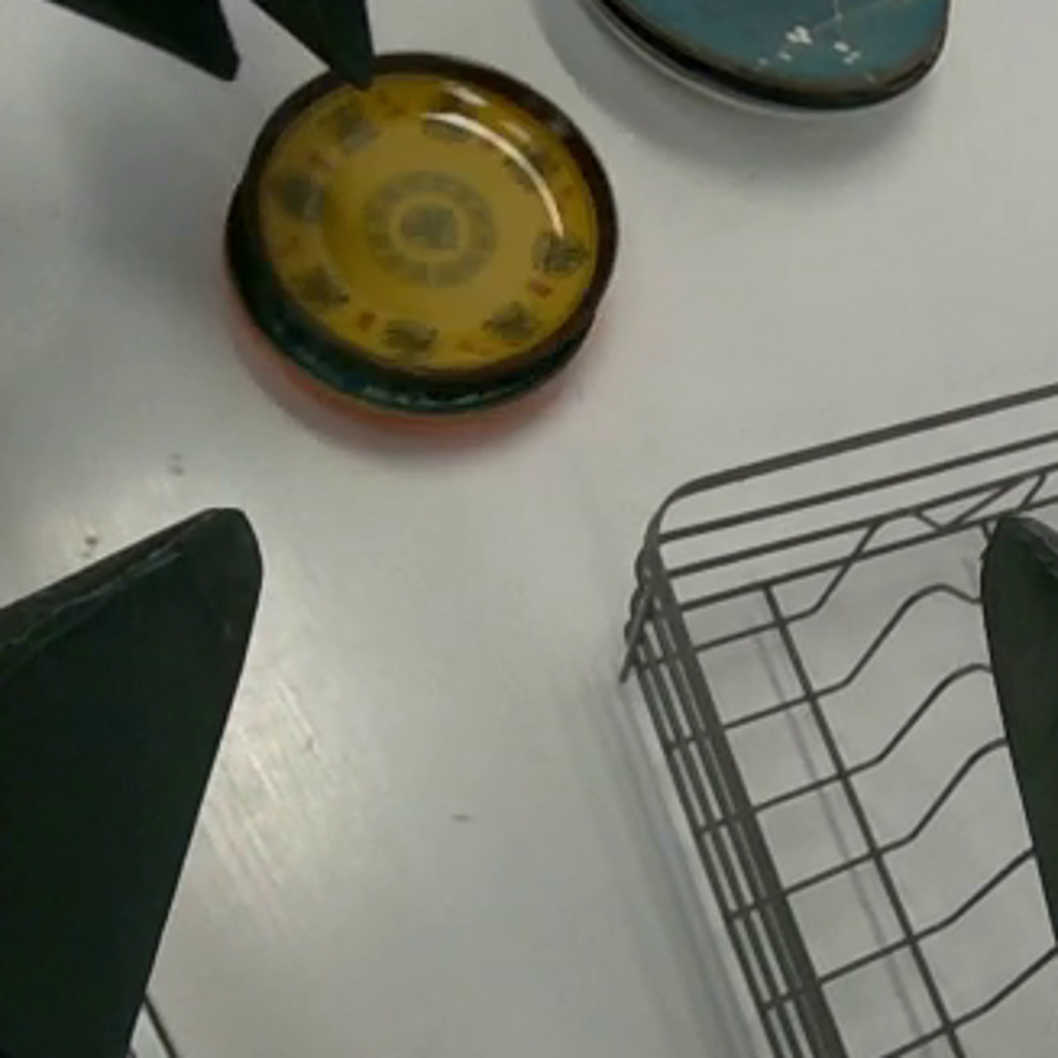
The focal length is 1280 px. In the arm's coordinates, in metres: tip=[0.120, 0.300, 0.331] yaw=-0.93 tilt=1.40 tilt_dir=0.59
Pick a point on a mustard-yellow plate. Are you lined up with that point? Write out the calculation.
Mustard-yellow plate: at (422, 215)
Going straight down, the gripper lands at: (380, 909)
Gap right in the picture ~ -0.015 m, after correcting for the viewing angle (in raw pixels, the point is right of the landing spot)
Gap up in the picture ~ 0.264 m
Picture right, in the arm's axes = (cos(yaw), sin(yaw)) = (cos(-0.93), sin(-0.93)) = (0.598, -0.802)
Picture up, in the arm's axes = (-sin(yaw), cos(yaw)) = (0.802, 0.598)
Move = gap right * picture right + gap up * picture up = -0.015 * (0.598, -0.802) + 0.264 * (0.802, 0.598) = (0.203, 0.170) m
Goal = tip + move = (0.120, 0.300) + (0.203, 0.170) = (0.323, 0.470) m
Length of the move = sqrt(0.203**2 + 0.170**2) = 0.265 m
Lined up (within 0.02 m)? 0.265 >= 0.02, so no
